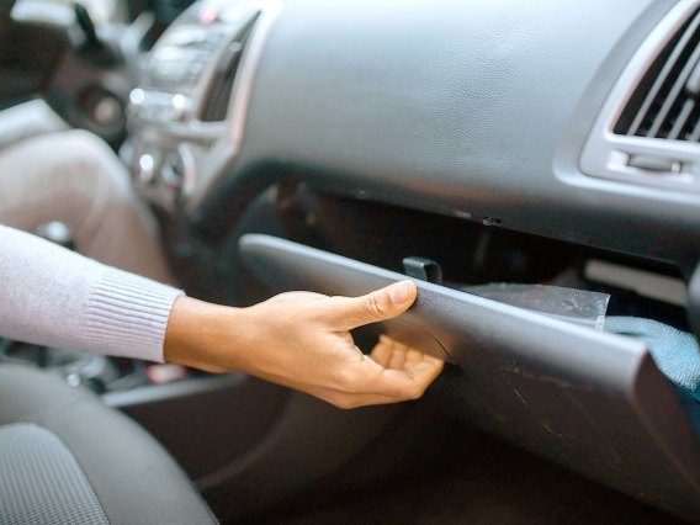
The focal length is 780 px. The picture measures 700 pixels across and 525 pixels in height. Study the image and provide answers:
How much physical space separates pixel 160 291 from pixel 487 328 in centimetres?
33

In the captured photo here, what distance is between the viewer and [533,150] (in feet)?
1.92

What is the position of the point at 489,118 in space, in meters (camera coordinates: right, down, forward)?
(0.11, -0.11, 0.62)

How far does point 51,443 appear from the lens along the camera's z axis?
672mm

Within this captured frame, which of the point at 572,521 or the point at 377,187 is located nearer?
the point at 377,187

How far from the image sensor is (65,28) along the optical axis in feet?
4.19

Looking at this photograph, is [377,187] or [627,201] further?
[377,187]

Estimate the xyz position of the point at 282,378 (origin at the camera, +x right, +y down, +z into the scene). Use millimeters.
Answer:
(-60, 103, 689)

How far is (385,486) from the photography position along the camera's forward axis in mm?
1101

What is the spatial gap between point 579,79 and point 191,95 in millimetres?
650

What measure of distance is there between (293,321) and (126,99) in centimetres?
95

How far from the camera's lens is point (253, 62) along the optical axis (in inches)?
36.4

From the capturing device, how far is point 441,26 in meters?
0.69

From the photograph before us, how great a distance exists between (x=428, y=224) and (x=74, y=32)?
0.81m

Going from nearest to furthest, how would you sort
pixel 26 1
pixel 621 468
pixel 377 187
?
pixel 621 468 < pixel 377 187 < pixel 26 1

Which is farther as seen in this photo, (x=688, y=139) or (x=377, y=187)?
(x=377, y=187)

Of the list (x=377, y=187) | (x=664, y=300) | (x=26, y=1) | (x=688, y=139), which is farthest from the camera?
(x=26, y=1)

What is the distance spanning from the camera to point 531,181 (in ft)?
1.91

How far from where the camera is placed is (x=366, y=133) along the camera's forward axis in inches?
28.8

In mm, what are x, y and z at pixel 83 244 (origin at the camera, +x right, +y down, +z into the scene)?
(-402, -27, 1165)

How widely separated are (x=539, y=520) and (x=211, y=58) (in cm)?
75

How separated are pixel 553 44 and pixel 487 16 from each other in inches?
3.3

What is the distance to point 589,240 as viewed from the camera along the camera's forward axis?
1.85 ft
